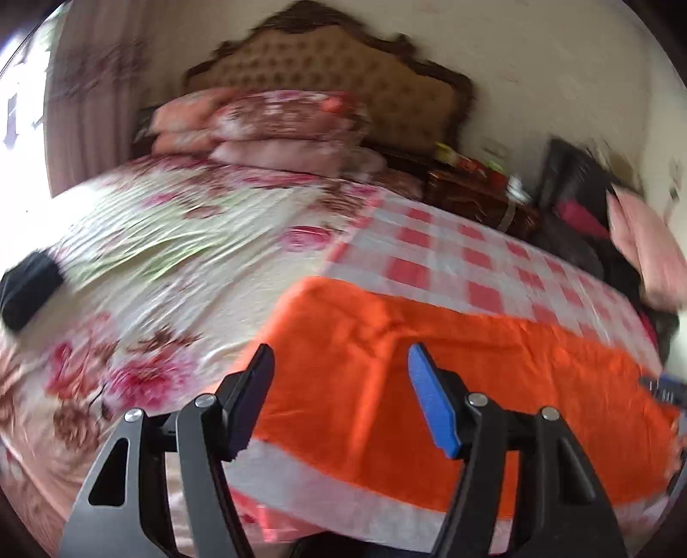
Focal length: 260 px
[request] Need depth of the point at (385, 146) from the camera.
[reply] 52.7 in
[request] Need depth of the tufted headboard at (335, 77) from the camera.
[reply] 46.5 in
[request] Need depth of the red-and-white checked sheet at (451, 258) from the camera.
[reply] 15.5 in
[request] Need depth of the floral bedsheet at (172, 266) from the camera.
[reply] 18.2 in
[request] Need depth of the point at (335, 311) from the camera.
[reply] 10.4 in
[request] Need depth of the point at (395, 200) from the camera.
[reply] 22.0 in
